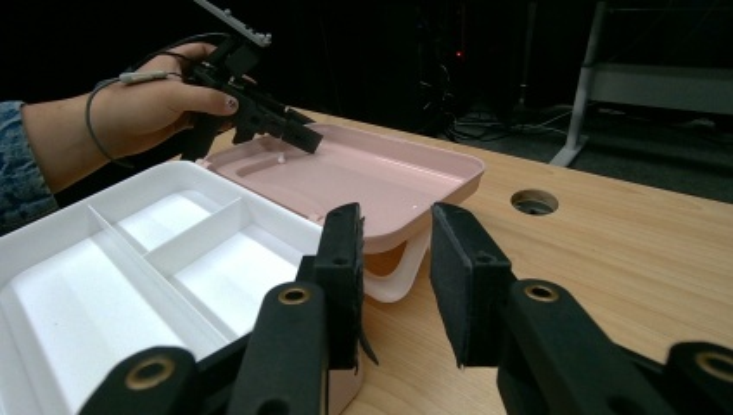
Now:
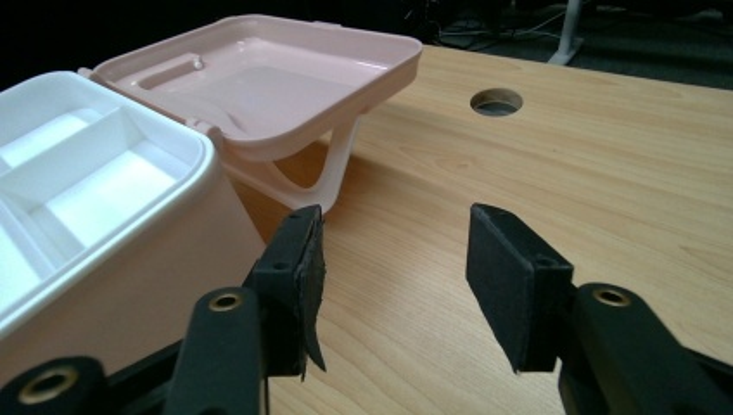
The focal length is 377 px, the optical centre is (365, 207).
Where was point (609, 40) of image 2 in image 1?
[612, 139]
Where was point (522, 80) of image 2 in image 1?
[556, 184]
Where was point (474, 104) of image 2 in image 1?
[513, 201]
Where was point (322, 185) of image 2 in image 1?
[397, 274]
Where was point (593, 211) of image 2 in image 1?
[636, 309]
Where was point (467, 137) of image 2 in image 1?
[511, 232]
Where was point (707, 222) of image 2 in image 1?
out of view
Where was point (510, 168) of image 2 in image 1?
[554, 264]
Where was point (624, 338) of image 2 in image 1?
on the gripper
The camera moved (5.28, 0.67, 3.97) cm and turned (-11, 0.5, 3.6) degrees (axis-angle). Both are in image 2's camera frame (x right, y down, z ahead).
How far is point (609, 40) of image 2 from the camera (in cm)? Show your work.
Match in image 1: (612, 139)
Lens distortion: small
Corrected for the turn = (612, 139) rotated by (11, -0.5, -3.6) degrees = (615, 45)
Shift in x = 615 - 609 = 6 px, too small to triangulate
Depth by eye ≈ 161.2 cm
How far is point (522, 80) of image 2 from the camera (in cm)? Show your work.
Match in image 1: (556, 184)
Lens distortion: small
Corrected for the turn = (556, 184) rotated by (11, -0.5, -3.6) degrees = (554, 97)
Shift in x = 554 - 522 = 32 px
Pixels from centre = 554 - 365 = 189 px
Depth = (focal length × move right - pixels from centre × move ahead) / shift = (377 × 5.28 - 189 × 3.97) / 32 = (1990.56 - 750.33) / 32 = 1240.23 / 32 = 38.8 cm
